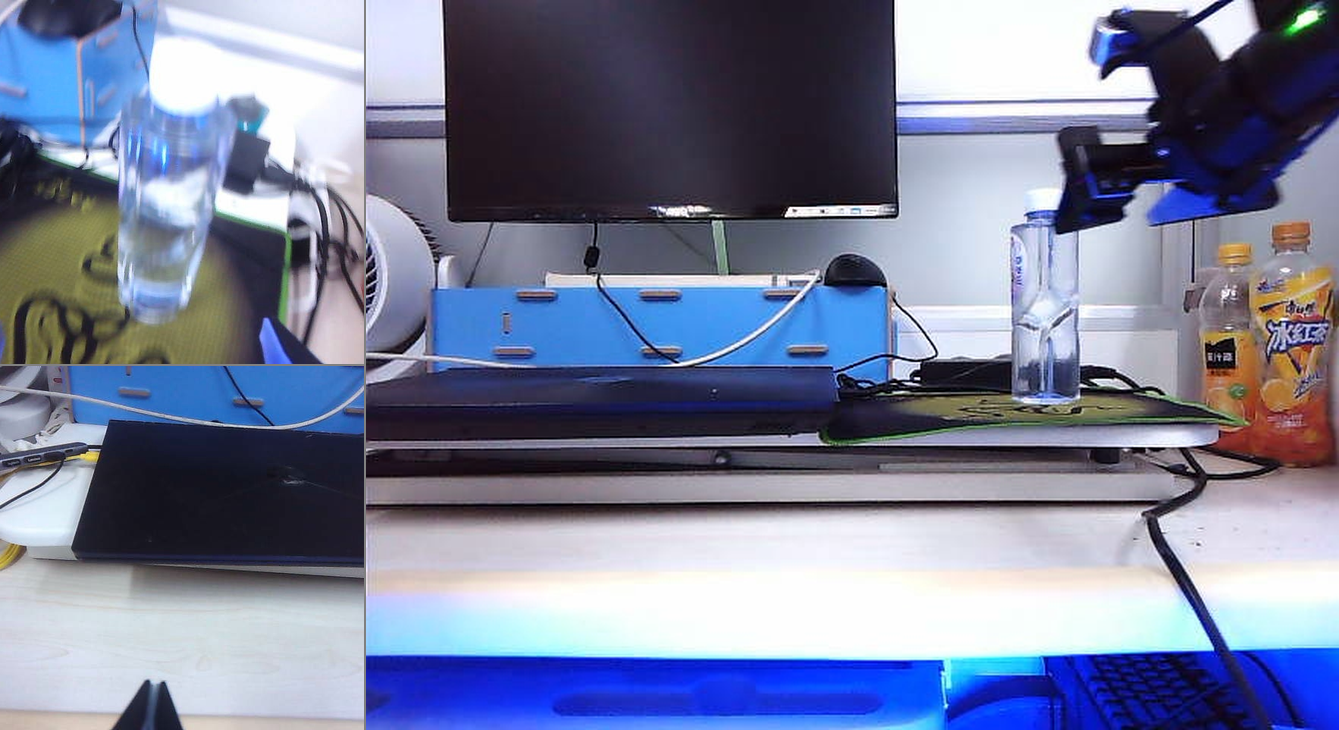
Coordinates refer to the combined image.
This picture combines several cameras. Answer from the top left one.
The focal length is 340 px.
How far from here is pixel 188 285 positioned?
239 mm

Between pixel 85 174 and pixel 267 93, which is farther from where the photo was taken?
pixel 267 93

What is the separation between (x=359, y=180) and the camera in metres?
0.504

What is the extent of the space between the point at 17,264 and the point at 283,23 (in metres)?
0.429

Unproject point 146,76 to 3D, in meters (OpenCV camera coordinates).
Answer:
(-0.049, -0.148, 0.480)

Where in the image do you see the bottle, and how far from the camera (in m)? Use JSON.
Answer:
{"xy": [168, 189], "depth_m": 0.165}

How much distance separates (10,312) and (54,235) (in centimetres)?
7.1

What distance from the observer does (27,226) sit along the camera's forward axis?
293 mm

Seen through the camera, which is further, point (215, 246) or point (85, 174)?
point (85, 174)

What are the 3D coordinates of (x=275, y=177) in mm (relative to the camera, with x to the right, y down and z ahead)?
(98, -4, 366)

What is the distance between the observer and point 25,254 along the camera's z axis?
0.272 m

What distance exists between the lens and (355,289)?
1.210ft

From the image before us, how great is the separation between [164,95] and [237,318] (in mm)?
182

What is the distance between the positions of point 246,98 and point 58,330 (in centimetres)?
36.3

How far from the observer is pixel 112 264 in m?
0.277

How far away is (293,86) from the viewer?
477 mm

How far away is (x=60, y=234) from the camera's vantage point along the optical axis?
292 millimetres

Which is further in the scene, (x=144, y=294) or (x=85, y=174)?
(x=85, y=174)
